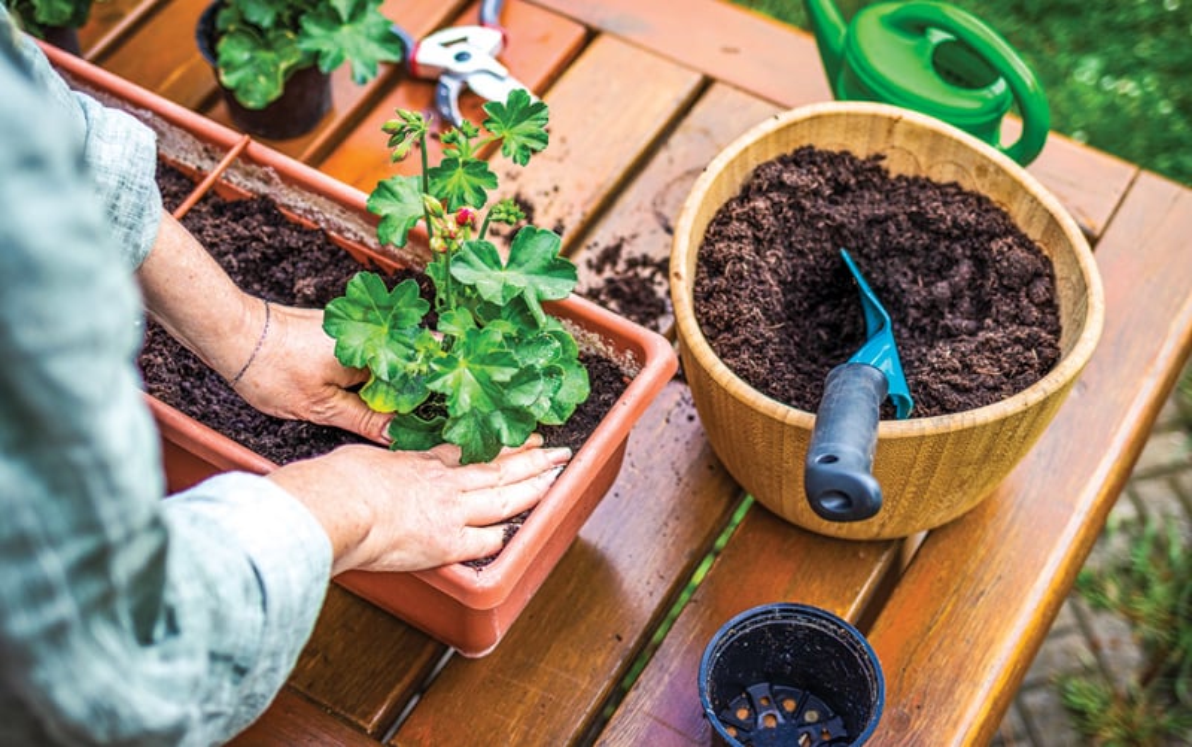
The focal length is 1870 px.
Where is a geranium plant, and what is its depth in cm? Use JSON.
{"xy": [473, 297], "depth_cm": 114.5}
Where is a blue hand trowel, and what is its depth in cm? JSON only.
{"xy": [854, 419], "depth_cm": 105.4}
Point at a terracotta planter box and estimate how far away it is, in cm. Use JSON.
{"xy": [352, 228], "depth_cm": 125.7}
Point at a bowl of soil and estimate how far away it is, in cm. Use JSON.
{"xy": [933, 287], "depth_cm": 122.5}
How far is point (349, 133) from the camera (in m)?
1.429
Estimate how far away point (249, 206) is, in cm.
128.5
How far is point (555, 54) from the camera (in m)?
1.470
